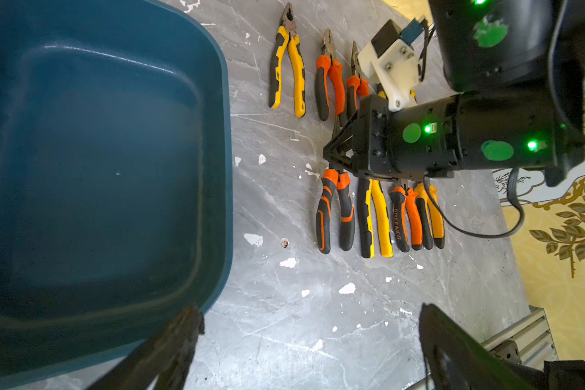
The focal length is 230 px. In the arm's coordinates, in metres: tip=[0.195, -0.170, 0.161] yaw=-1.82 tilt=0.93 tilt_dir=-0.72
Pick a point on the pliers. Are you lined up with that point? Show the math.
Pliers: pixel (328, 64)
Where the gripper would land, going straight down: (226, 289)
Offset right in the image ~ 0.120 m
Offset up in the image ~ 0.303 m
Image right, in the arm's axes = (cos(yaw), sin(yaw)) = (cos(-1.82), sin(-1.82)) = (-0.247, -0.969)
Image up, in the arm's axes = (-sin(yaw), cos(yaw)) = (0.969, -0.247)
Move = offset right * image right + offset up * image up = 0.120 * (-0.247, -0.969) + 0.303 * (0.969, -0.247) = (0.264, -0.191) m
New position = tip + move = (0.195, -0.170) + (0.264, -0.191) = (0.459, -0.361) m
Length of the move = sqrt(0.264**2 + (-0.191)**2) = 0.326 m
Lined up (within 0.02 m)? 0.326 >= 0.02, so no
